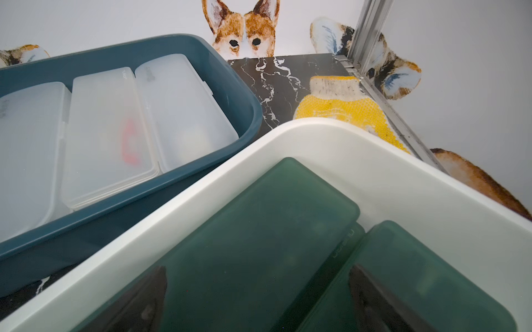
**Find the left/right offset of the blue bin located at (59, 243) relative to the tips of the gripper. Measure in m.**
0.128 m to the left

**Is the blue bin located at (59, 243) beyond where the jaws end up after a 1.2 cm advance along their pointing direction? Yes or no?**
Yes

